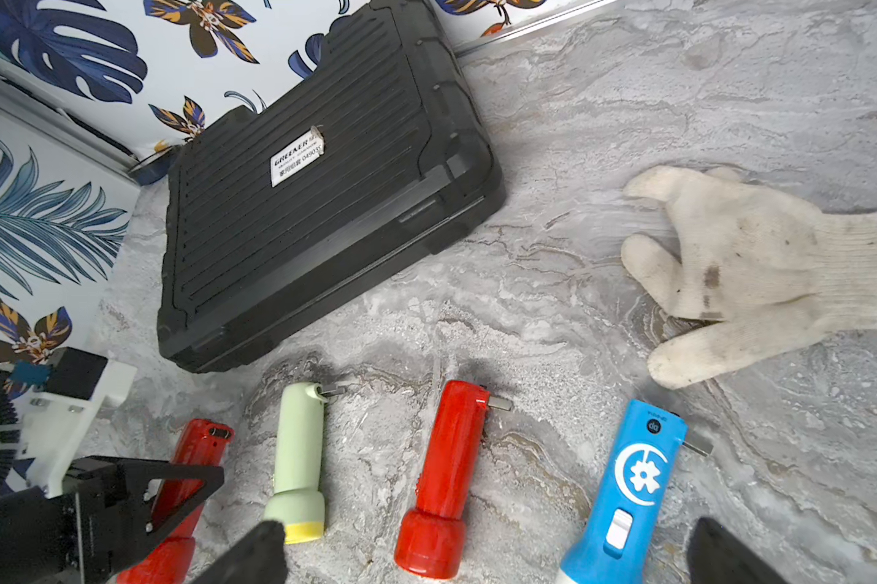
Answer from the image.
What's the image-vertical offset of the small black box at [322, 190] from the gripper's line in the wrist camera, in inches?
0.4 in up.
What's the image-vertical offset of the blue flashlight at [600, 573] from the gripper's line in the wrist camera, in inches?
5.4 in down.
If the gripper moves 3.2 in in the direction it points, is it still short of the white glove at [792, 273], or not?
Yep.
